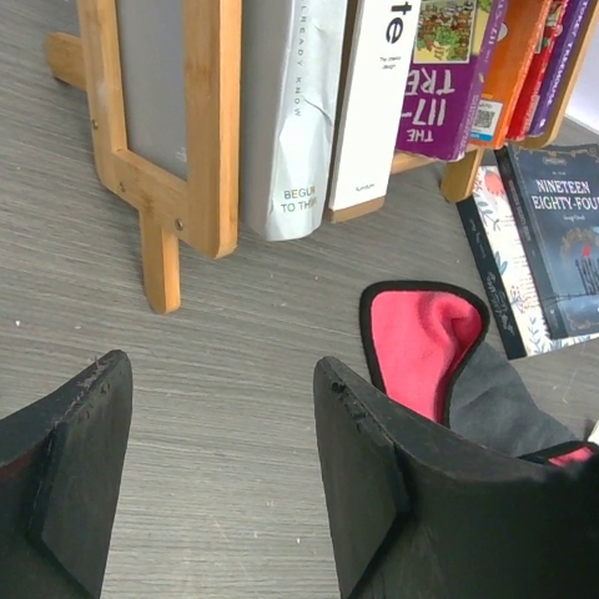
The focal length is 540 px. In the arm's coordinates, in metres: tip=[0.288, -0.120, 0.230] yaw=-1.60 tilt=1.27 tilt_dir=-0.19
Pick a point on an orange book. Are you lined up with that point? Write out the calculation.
Orange book: at (492, 137)
Where the gripper would land if lowered straight down: (64, 442)
Error right in the picture: about 0.250 m
Error up in the picture: about 0.210 m
Picture right, in the arm's axes = (cos(yaw), sin(yaw)) = (cos(-1.60), sin(-1.60)) = (-0.029, -1.000)
Picture up, in the arm's axes = (-sin(yaw), cos(yaw)) = (1.000, -0.029)
Move = error right * picture right + error up * picture up = 0.250 * (-0.029, -1.000) + 0.210 * (1.000, -0.029) = (0.203, -0.256) m
Goal = tip + move = (0.288, -0.120) + (0.203, -0.256) = (0.491, -0.376) m
Distance to move = sqrt(0.203^2 + (-0.256)^2) = 0.327 m
Lined up (within 0.02 m)? 0.327 >= 0.02, so no
